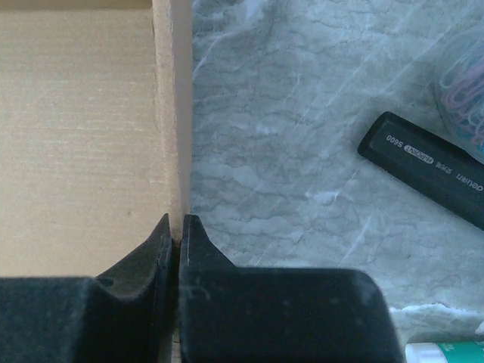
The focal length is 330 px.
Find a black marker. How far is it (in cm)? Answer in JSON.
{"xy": [469, 187], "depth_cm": 14.9}
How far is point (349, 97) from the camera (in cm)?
16.5
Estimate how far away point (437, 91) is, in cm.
15.5
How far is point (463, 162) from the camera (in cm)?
14.9
